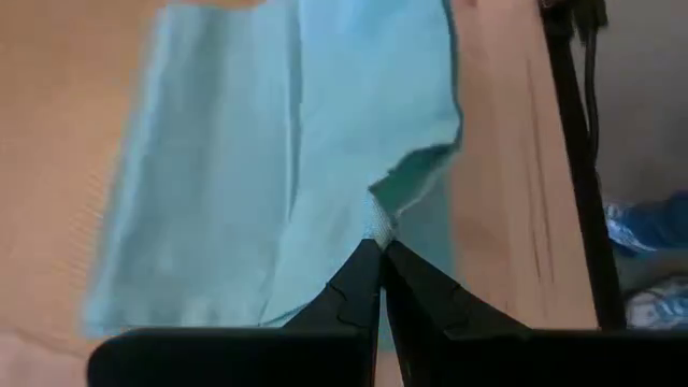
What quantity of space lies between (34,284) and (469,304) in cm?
25.6

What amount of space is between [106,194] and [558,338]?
10.26 inches

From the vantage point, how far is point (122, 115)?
0.240 meters

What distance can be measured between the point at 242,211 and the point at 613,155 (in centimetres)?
119.1

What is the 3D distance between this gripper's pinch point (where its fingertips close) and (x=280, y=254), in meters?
0.117

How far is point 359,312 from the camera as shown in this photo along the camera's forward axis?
62mm

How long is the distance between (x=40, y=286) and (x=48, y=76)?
0.147m

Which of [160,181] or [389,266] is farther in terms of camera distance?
[160,181]

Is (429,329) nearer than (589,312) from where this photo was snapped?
Yes

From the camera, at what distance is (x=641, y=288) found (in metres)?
0.929

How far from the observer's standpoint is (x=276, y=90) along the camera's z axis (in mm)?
242

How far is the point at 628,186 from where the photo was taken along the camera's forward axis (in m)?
1.002

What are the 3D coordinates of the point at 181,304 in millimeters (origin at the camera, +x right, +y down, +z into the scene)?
(-99, 65, 208)

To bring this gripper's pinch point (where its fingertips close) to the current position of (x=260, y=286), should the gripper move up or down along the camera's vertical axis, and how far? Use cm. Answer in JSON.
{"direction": "down", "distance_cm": 3.5}

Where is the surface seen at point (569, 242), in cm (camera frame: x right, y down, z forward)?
(15.1, 3.1, 23.4)

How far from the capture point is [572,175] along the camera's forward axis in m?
0.247

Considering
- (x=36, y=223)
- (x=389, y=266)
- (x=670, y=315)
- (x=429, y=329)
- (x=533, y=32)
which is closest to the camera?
(x=429, y=329)

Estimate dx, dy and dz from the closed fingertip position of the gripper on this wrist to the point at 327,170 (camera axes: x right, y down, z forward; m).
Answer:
(-0.022, -0.036, 0.108)

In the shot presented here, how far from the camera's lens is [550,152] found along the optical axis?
0.252 metres

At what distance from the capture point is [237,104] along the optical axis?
24.4 cm

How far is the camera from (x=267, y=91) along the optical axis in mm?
243

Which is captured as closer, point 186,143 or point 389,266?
point 389,266

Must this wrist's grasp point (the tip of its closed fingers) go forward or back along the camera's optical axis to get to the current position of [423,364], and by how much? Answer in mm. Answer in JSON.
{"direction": "back", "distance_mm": 42}

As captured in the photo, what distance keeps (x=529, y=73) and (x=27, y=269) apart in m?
0.369

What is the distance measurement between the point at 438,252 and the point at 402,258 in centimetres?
14.7

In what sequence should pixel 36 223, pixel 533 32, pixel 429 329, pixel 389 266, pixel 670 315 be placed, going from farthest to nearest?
1. pixel 670 315
2. pixel 533 32
3. pixel 36 223
4. pixel 389 266
5. pixel 429 329

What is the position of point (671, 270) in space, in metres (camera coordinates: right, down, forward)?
(0.890, 0.201, 0.945)
